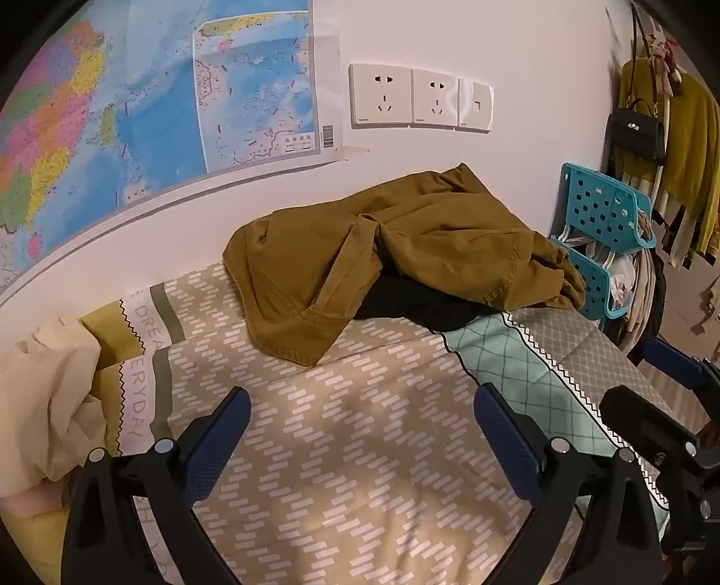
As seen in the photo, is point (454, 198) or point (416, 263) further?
point (454, 198)

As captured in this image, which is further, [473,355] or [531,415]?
[473,355]

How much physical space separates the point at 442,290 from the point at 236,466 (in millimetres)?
236

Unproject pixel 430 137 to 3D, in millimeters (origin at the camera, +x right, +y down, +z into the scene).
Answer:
(105, -256, 344)

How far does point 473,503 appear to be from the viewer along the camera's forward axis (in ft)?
0.50

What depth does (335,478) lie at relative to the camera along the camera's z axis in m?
0.17

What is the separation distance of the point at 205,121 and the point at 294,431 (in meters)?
0.33

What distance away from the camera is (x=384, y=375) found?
0.24m

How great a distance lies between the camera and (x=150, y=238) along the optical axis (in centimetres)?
26.1

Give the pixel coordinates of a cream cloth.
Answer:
(50,396)

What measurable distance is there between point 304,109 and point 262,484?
374mm

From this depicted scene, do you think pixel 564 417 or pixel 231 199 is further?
pixel 231 199

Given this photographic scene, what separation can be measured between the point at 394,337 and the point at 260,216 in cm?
21.6

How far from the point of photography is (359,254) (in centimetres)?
23.9

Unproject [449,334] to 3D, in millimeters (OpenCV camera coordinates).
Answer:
(92, 24, 273)

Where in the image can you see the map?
[135,99]

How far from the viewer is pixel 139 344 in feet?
0.97

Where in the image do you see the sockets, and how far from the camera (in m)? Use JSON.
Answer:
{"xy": [419, 97], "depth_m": 0.295}

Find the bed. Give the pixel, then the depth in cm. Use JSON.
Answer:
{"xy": [342, 432], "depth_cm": 20.2}

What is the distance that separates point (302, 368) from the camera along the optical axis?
0.25 metres

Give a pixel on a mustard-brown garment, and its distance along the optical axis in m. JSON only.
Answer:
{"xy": [396, 243], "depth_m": 0.244}

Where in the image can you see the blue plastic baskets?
(603, 212)

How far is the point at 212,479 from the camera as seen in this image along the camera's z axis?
67mm
